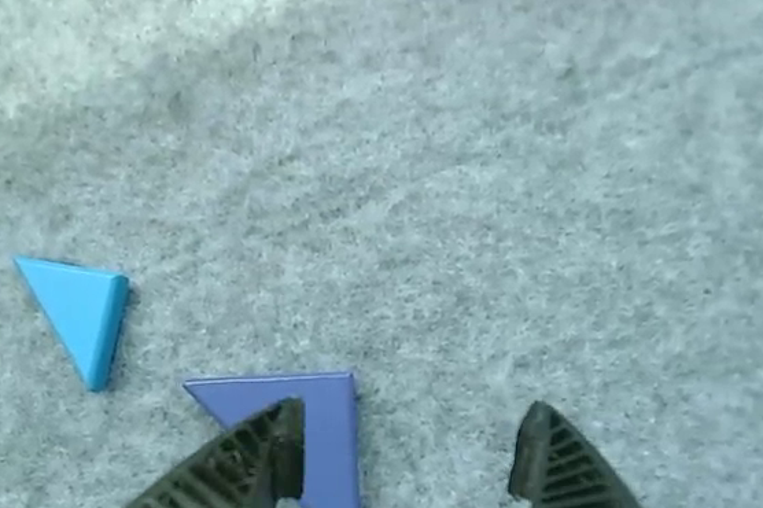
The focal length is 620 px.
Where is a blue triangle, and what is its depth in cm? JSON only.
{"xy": [81, 306], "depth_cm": 17.7}
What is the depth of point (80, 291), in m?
0.178
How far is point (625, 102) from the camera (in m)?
0.180
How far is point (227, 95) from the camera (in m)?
0.195
